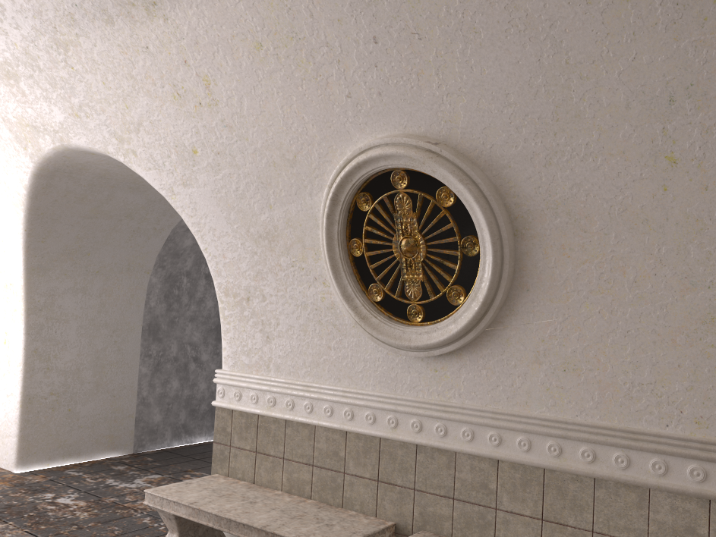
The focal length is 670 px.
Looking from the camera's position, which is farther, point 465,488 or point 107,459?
point 107,459

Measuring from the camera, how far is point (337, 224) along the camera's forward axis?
3.94 meters

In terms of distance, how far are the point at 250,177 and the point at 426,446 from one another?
199 cm

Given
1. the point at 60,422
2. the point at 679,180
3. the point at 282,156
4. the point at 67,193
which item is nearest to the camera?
the point at 679,180

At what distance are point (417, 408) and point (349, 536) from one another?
781 millimetres

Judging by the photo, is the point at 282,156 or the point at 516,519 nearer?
the point at 516,519

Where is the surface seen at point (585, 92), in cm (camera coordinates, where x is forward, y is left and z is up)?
(295, -100, 77)

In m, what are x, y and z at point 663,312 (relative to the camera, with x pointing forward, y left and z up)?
(3.03, -1.39, -0.20)

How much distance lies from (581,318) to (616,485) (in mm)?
800

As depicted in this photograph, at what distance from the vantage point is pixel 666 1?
8.56ft

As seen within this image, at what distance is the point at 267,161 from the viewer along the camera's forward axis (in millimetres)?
4169

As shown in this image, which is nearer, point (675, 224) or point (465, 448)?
point (675, 224)

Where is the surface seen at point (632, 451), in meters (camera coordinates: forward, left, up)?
(3.12, -1.28, -0.86)

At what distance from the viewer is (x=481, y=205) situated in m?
3.34

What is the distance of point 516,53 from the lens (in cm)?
302

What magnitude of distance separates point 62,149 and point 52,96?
1.64 feet

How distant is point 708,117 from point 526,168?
0.82 m

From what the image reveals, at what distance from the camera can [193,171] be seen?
458 centimetres

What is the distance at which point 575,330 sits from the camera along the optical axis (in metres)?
3.28

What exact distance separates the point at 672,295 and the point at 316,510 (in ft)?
7.67

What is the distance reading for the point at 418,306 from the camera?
3.77 metres

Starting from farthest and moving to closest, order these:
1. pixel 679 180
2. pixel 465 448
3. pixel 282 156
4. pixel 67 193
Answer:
pixel 67 193 → pixel 282 156 → pixel 465 448 → pixel 679 180

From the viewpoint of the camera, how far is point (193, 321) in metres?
8.03
